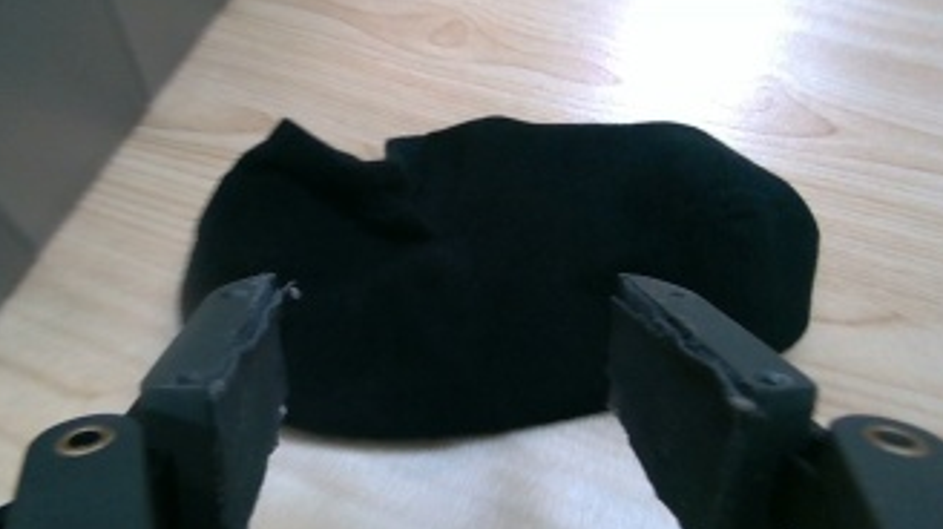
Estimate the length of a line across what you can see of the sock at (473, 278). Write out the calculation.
Physical size ≈ 16.1 cm
Endpoints: (185, 278), (812, 278)
Size in the image = 812 − 185 = 627 px
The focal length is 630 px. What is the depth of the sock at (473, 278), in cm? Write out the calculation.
Depth = focal length × physical size / size in the image = 630 × 16.1 / 627 = 16.2 cm
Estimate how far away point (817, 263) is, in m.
0.168
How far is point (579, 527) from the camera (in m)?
0.137
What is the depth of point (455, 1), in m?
0.216
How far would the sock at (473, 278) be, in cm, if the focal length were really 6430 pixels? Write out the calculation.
Depth = focal length × physical size / size in the image = 6430 × 16.1 / 627 = 165.1 cm
